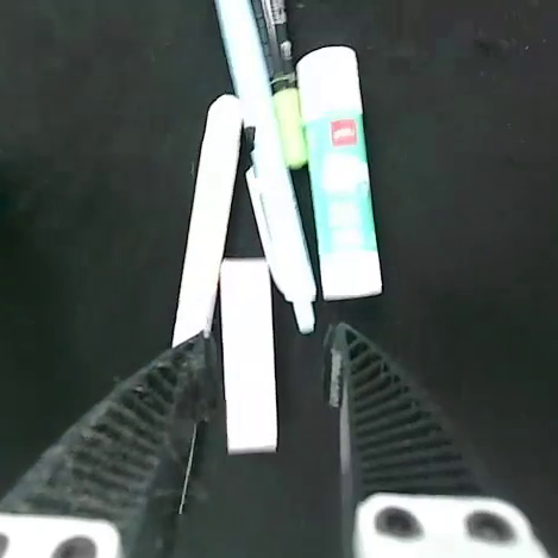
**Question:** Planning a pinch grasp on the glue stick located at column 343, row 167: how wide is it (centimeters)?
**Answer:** 2 cm, roughly.

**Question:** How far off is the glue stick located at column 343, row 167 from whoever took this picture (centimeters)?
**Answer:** Looks like 18 cm.

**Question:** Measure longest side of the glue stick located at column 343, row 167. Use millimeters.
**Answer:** 85 mm, roughly.

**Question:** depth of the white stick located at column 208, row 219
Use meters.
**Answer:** Estimated at 0.19 m.

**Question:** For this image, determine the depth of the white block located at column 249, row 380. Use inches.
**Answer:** Around 7 in.

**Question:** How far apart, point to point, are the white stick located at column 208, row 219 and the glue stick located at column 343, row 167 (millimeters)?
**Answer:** They're about 50 mm apart.

